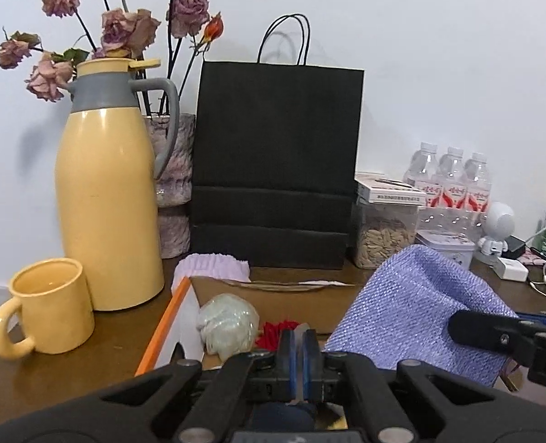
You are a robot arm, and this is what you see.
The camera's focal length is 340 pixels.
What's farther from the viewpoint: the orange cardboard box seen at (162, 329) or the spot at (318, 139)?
The spot at (318, 139).
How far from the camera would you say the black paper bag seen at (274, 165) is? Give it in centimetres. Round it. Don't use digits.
Fifty-one centimetres.
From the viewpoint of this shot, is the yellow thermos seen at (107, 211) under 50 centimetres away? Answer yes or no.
Yes.
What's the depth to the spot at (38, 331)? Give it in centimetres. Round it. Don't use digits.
Twenty-eight centimetres.
